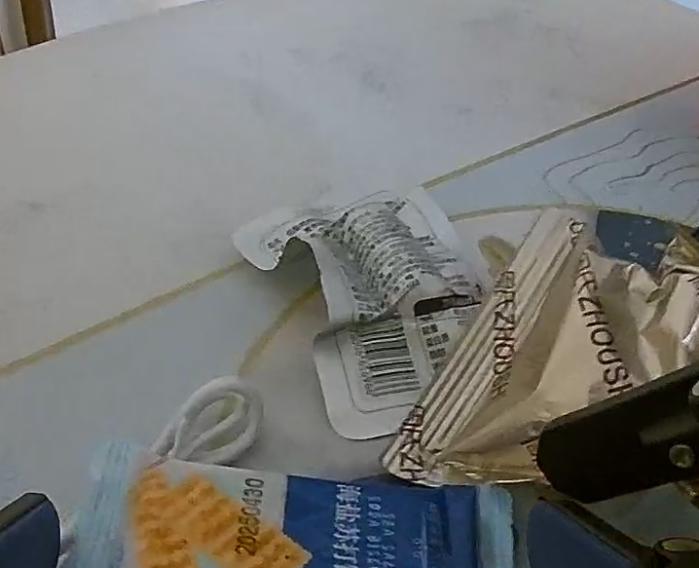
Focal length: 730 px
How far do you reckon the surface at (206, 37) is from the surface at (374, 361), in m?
0.305 meters.
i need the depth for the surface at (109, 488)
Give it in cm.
14.8 centimeters.
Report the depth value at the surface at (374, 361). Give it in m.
0.201 meters.
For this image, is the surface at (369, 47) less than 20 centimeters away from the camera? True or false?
False.
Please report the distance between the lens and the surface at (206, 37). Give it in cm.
43.1 centimeters.
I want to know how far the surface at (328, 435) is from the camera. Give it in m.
0.189 meters.
